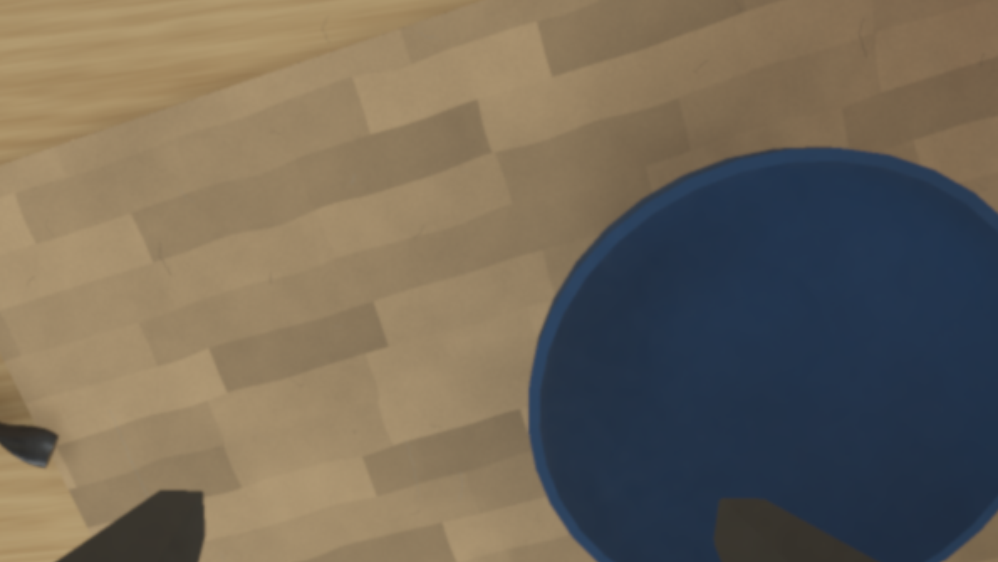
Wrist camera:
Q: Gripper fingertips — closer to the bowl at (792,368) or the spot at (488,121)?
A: spot at (488,121)
